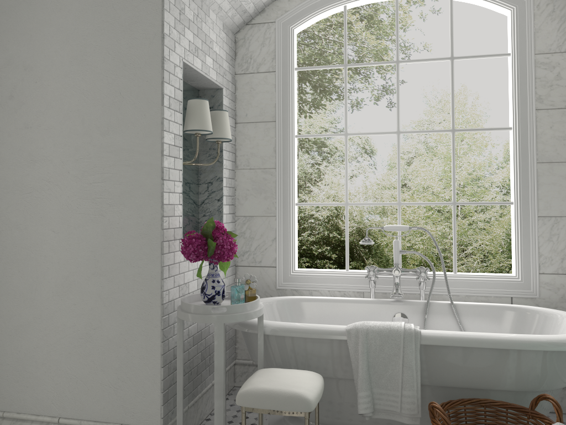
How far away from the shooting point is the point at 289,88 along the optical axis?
3.74 m

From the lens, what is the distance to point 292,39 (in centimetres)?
375

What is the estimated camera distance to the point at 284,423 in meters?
2.94

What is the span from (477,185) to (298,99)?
11.3ft

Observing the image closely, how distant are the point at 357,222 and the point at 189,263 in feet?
19.7

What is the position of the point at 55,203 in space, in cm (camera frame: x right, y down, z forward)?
(-130, 7, 280)

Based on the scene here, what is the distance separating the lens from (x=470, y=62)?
27.2 ft

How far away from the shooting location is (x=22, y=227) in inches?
112

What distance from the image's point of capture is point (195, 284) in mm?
3055

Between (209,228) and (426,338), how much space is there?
123 cm

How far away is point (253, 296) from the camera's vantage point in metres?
8.26

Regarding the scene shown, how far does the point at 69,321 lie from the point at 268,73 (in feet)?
7.31

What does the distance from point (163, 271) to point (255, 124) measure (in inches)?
61.5

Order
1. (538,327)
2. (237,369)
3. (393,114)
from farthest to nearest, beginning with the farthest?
1. (393,114)
2. (237,369)
3. (538,327)

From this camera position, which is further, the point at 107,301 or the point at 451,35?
the point at 451,35

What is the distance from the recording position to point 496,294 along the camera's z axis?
3374 millimetres

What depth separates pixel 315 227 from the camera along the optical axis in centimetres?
882

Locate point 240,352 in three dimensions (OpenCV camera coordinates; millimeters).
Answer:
(-326, 1240, 3778)

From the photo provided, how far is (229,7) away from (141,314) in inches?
85.8

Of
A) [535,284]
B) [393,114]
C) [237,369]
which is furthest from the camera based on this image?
[393,114]

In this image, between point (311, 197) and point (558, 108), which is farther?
point (311, 197)

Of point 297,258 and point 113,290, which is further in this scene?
point 297,258

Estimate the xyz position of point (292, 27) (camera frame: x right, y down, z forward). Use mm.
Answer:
(70, -1254, 3752)
